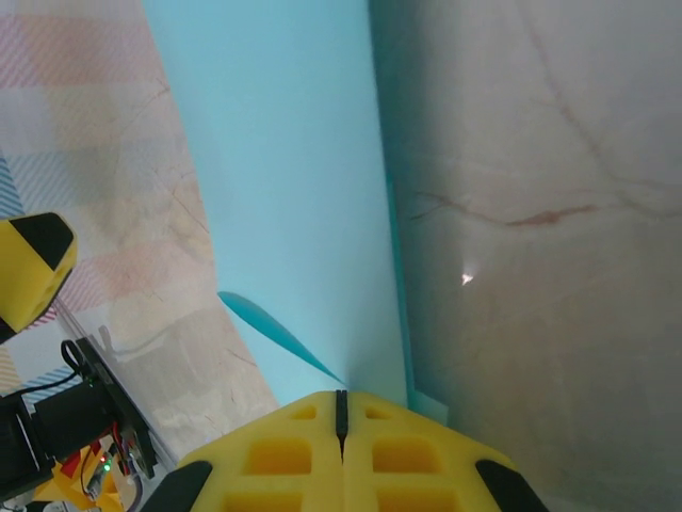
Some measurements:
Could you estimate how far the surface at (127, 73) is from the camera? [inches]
6.2 inches.
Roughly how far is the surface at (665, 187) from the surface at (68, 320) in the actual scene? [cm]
66.5 centimeters.
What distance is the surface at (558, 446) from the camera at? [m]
0.072 meters.
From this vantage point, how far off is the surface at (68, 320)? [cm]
56.8 centimeters.
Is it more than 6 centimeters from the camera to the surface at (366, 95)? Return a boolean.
True
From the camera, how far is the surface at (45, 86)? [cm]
25.9 centimeters.
